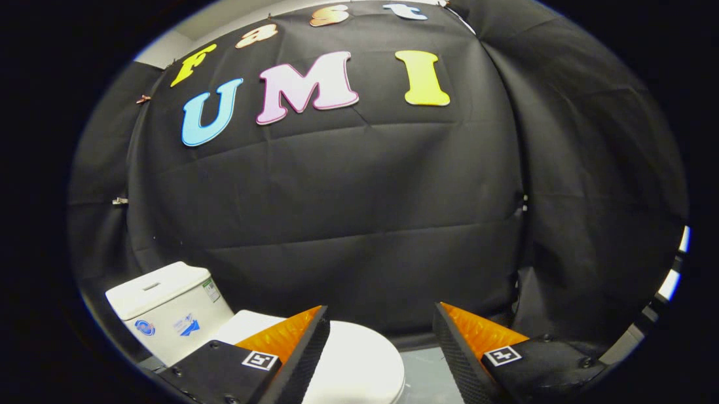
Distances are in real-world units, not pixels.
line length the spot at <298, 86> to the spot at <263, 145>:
10.5 in
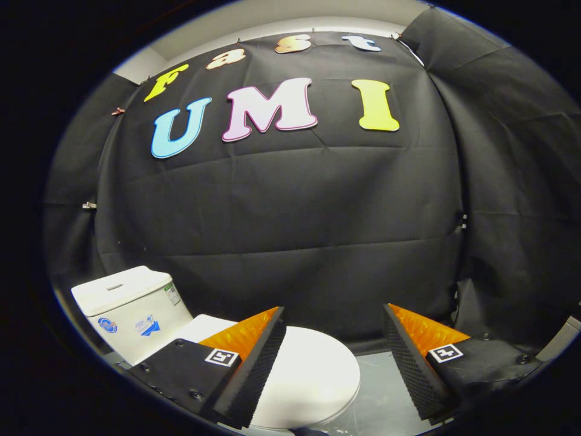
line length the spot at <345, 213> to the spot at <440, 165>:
17.4 in
